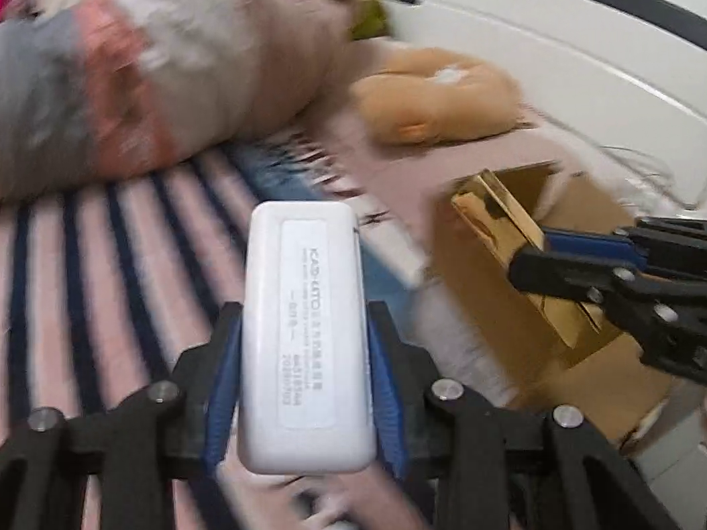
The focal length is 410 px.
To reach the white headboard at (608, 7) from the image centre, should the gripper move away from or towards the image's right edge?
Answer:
Towards
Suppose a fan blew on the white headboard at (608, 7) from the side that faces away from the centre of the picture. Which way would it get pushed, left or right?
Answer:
Left
